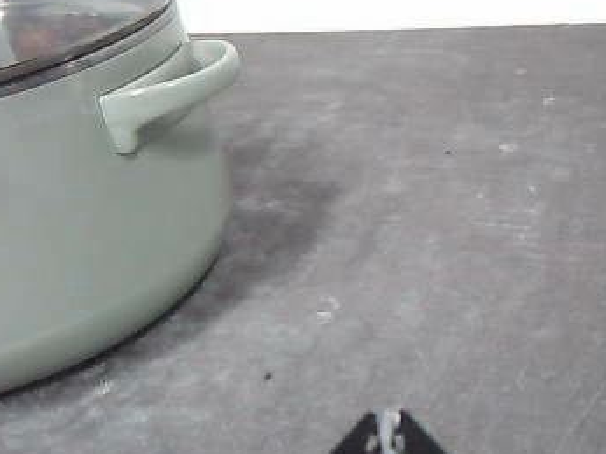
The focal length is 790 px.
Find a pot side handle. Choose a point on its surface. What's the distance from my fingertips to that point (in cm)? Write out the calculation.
Where the fingertips would meet: pixel (386, 431), depth ≈ 13.4 cm
Pot side handle: pixel (172, 97), depth ≈ 31.1 cm
Forward = object depth − fingertip depth = 31.1 − 13.4 = 17.7 cm
Right of the fingertips ≈ -8.4 cm
Down from the fingertips ≈ -9.8 cm
Total distance = √(forward² + right² + down²) = √(17.7² + (-8.4)² + (-9.8)²) = 21.9 cm
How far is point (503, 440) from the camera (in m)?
0.298
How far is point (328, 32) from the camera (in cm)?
79.4
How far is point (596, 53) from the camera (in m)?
0.658
